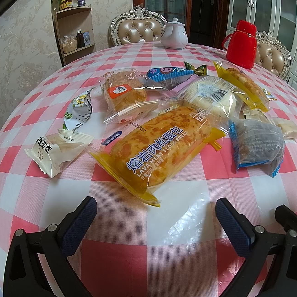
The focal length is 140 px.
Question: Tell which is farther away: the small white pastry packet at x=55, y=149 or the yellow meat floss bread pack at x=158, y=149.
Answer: small white pastry packet

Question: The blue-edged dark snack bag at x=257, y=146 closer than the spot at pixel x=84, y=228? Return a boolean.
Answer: False

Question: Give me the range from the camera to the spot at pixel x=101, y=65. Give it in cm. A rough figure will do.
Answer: 37

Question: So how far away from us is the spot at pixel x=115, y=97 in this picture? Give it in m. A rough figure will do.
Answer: 0.14

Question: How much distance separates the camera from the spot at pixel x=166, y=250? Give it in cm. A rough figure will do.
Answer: 8

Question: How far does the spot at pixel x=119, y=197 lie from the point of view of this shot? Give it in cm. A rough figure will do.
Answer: 11

